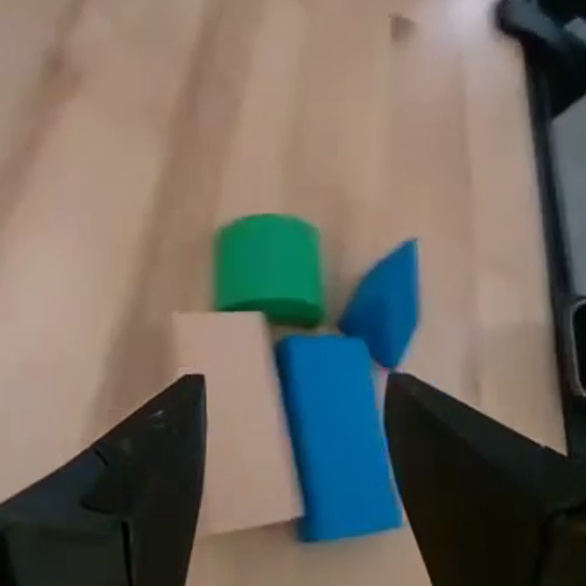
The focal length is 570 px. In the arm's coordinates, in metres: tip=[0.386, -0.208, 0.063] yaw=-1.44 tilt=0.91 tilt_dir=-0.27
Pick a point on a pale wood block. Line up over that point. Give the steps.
Pale wood block: pixel (235, 418)
Going straight down, the gripper lands at: (176, 467)
Offset right in the image ≈ 0.011 m
Offset up in the image ≈ 0.012 m
Image right, in the arm's axes = (cos(yaw), sin(yaw)) = (cos(-1.44), sin(-1.44)) = (0.130, -0.991)
Image up, in the arm's axes = (-sin(yaw), cos(yaw)) = (0.991, 0.130)
Move = offset right · image right + offset up · image up = 0.011 · (0.130, -0.991) + 0.012 · (0.991, 0.130) = (0.013, -0.009) m
Target = tip + move = (0.386, -0.208) + (0.013, -0.009) = (0.399, -0.217) m
Distance to move = √(0.013² + (-0.009)²) = 0.016 m
Lined up to begin with (within 0.02 m)? 0.016 < 0.02, so yes
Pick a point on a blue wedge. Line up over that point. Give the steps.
Blue wedge: pixel (387, 301)
Going straight down, the gripper lands at: (176, 467)
Offset right in the image ≈ 0.063 m
Offset up in the image ≈ 0.055 m
Image right, in the arm's axes = (cos(yaw), sin(yaw)) = (cos(-1.44), sin(-1.44)) = (0.130, -0.991)
Image up, in the arm's axes = (-sin(yaw), cos(yaw)) = (0.991, 0.130)
Move = offset right · image right + offset up · image up = 0.063 · (0.130, -0.991) + 0.055 · (0.991, 0.130) = (0.063, -0.055) m
Target = tip + move = (0.386, -0.208) + (0.063, -0.055) = (0.449, -0.263) m
Distance to move = √(0.063² + (-0.055)²) = 0.084 m
Lined up to begin with (within 0.02 m)? 0.084 ≥ 0.02, so no
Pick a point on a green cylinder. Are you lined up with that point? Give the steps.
Green cylinder: pixel (270, 266)
Going straight down, the gripper lands at: (176, 467)
Offset right in the image ≈ 0.020 m
Offset up in the image ≈ 0.060 m
Image right, in the arm's axes = (cos(yaw), sin(yaw)) = (cos(-1.44), sin(-1.44)) = (0.130, -0.991)
Image up, in the arm's axes = (-sin(yaw), cos(yaw)) = (0.991, 0.130)
Move = offset right · image right + offset up · image up = 0.020 · (0.130, -0.991) + 0.060 · (0.991, 0.130) = (0.062, -0.012) m
Target = tip + move = (0.386, -0.208) + (0.062, -0.012) = (0.448, -0.220) m
Distance to move = √(0.062² + (-0.012)²) = 0.063 m
Lined up (within 0.02 m)? 0.063 ≥ 0.02, so no
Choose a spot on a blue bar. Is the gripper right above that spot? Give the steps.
Blue bar: pixel (336, 436)
Going straight down, the gripper lands at: (176, 467)
Offset right in the image ≈ 0.043 m
Offset up in the image ≈ 0.010 m
Image right, in the arm's axes = (cos(yaw), sin(yaw)) = (cos(-1.44), sin(-1.44)) = (0.130, -0.991)
Image up, in the arm's axes = (-sin(yaw), cos(yaw)) = (0.991, 0.130)
Move = offset right · image right + offset up · image up = 0.043 · (0.130, -0.991) + 0.010 · (0.991, 0.130) = (0.015, -0.041) m
Target = tip + move = (0.386, -0.208) + (0.015, -0.041) = (0.401, -0.249) m
Distance to move = √(0.015² + (-0.041)²) = 0.044 m
Lined up (within 0.02 m)? 0.044 ≥ 0.02, so no
